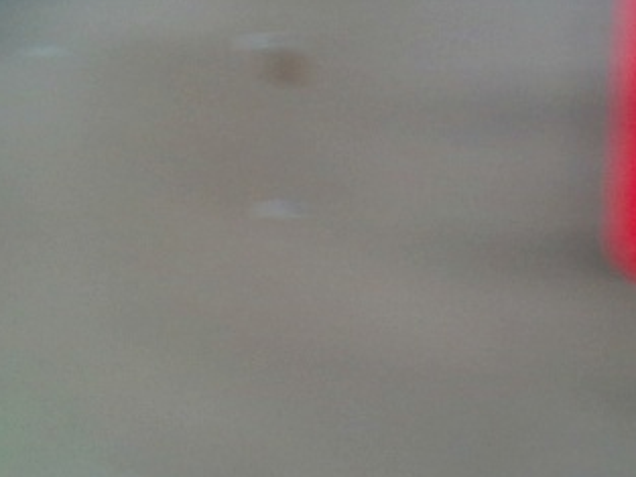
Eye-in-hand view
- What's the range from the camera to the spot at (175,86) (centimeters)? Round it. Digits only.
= 63
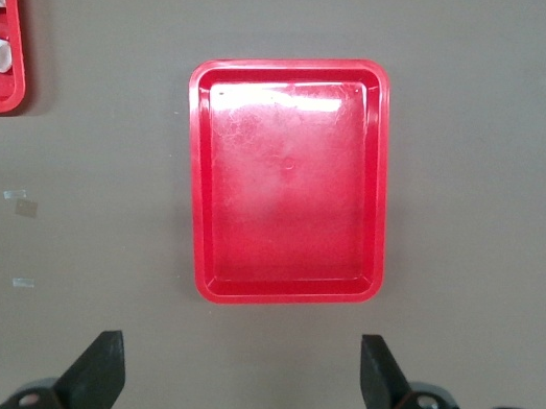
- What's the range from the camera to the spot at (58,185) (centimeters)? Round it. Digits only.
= 57
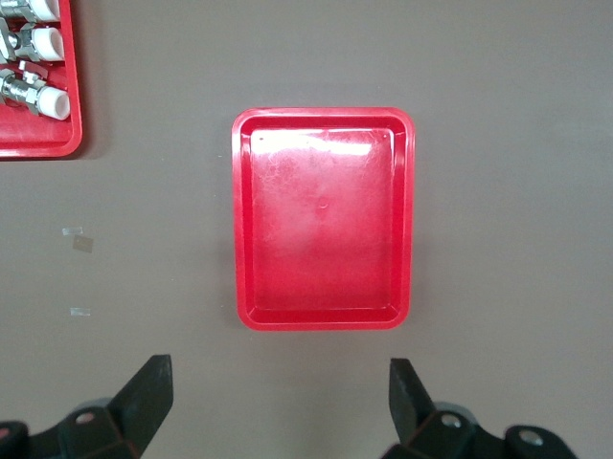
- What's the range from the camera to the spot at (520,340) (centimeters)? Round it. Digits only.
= 61
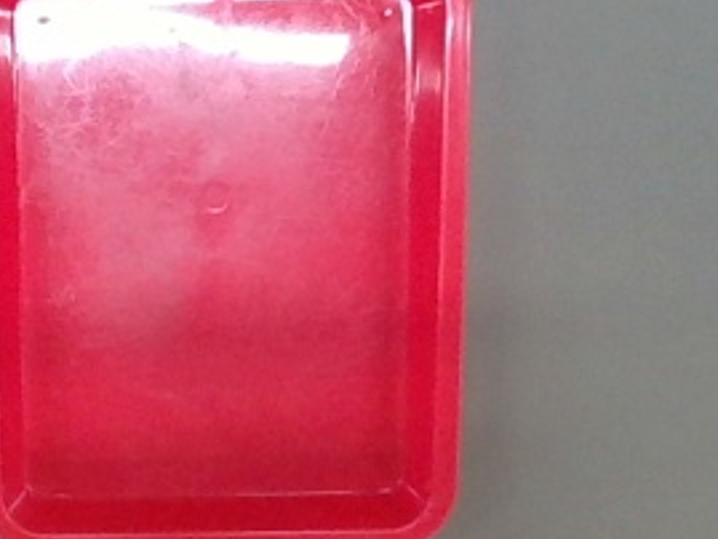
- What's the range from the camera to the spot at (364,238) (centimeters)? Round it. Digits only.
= 58
